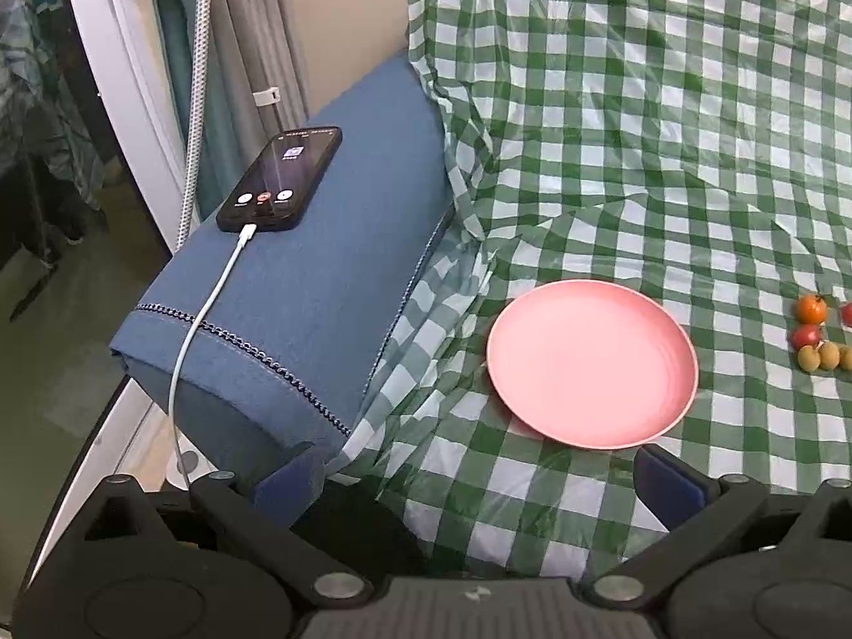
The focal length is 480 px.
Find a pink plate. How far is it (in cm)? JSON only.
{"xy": [588, 362], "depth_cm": 44.4}
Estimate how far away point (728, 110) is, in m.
0.59
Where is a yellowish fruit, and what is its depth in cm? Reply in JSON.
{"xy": [829, 350], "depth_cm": 41.5}
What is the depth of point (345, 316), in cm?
35.2
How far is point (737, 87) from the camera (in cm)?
57.7
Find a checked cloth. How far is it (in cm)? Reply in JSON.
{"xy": [719, 116], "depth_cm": 59.6}
